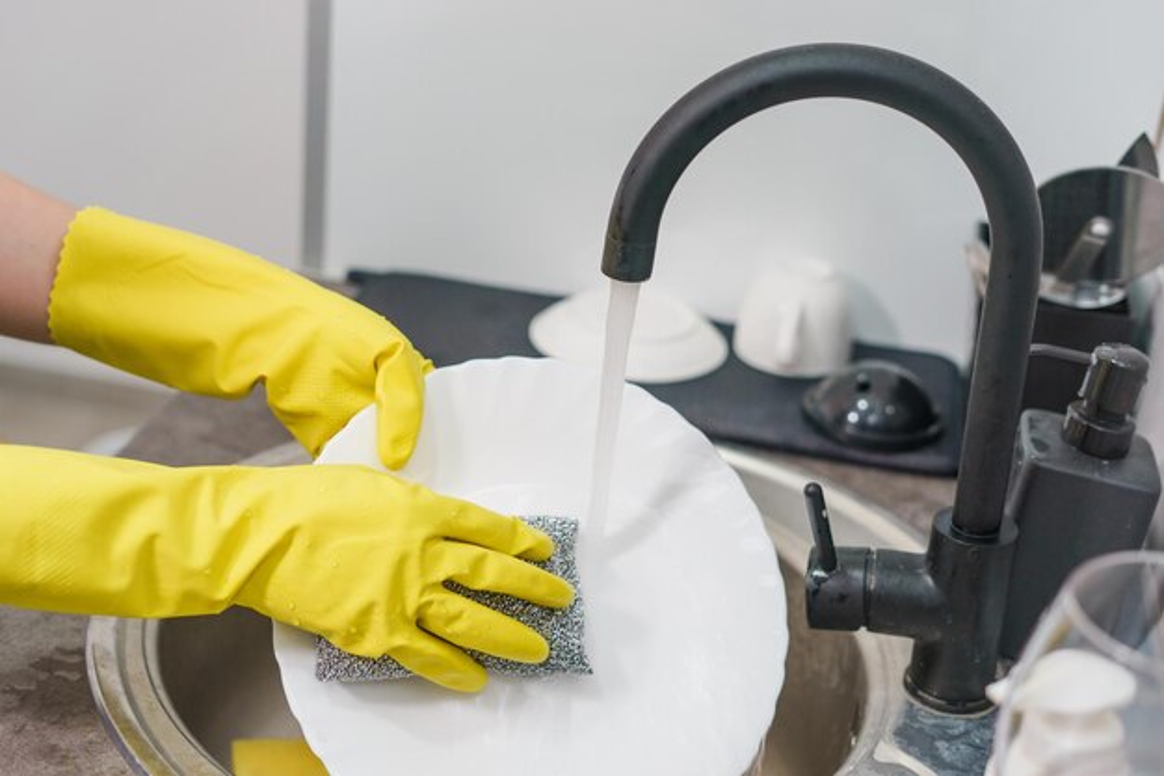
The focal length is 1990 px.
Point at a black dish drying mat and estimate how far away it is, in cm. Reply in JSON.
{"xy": [701, 401], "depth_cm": 133.7}
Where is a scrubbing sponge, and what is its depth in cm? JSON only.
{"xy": [514, 607], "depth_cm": 101.6}
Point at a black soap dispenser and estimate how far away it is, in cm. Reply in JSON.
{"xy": [1077, 482], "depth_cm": 102.3}
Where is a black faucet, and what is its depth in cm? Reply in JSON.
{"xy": [971, 525], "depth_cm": 100.7}
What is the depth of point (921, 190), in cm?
137.6
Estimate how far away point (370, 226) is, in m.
1.503
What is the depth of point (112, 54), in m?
1.497
